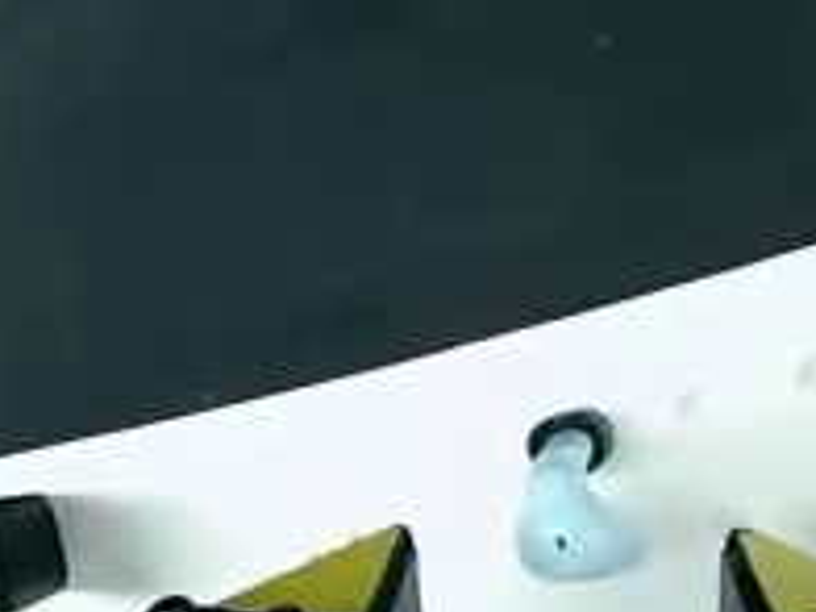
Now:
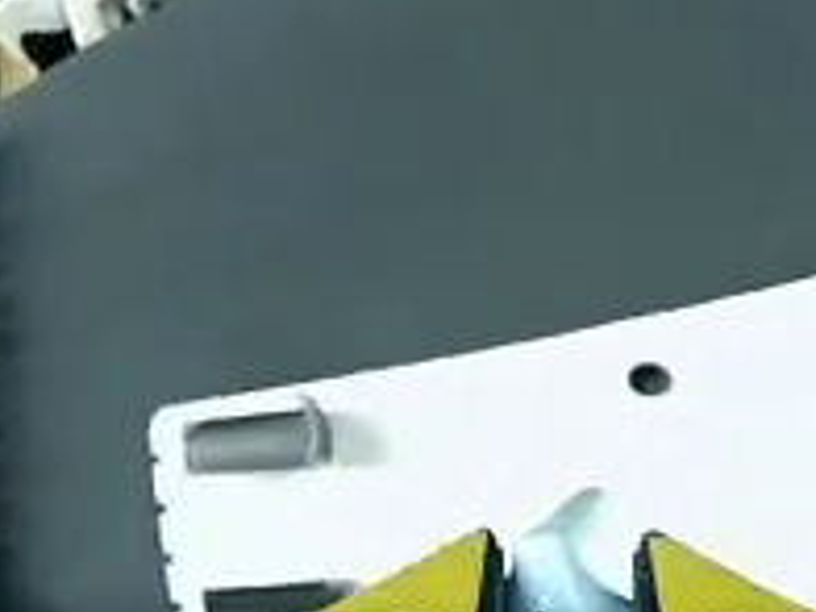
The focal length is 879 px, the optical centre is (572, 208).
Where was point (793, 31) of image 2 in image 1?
out of view
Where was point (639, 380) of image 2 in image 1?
[571, 456]
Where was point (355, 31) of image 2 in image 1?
out of view
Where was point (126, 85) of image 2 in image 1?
out of view
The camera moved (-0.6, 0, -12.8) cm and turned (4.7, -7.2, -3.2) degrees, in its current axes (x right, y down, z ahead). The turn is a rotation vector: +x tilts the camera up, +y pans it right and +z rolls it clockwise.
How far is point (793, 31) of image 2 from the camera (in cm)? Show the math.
In image 1: out of view, so can't triangulate
Depth by eye ≈ 28.4 cm
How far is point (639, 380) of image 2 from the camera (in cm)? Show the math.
In image 1: (571, 456)
Lens distortion: small
Without the rotation = (571, 456) rotated by (-4.7, 7.2, 3.2) degrees = (667, 541)
Disparity in y = 541 - 380 = 161 px
Pixels from centre = 541 - 208 = 333 px
Depth = (focal length · move down - pixels from centre · move ahead) / disparity = (879 · 0 - 333 · (-12.8)) / 161 = (0 - (-4262.4)) / 161 = 4262.4 / 161 = 26.5 cm
